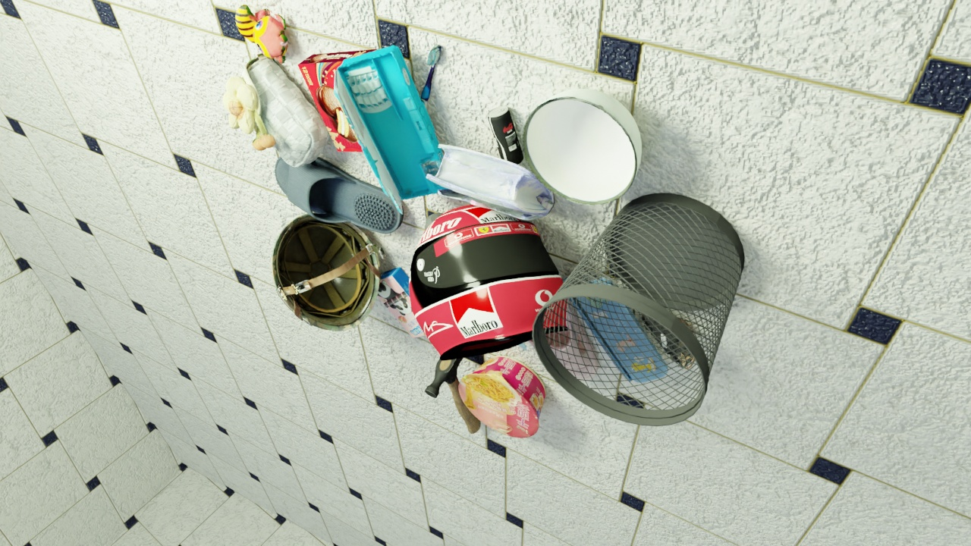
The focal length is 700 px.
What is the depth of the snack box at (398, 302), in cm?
138.4
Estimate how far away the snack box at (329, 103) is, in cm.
107.7
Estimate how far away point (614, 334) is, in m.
1.08
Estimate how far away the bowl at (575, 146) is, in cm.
87.8
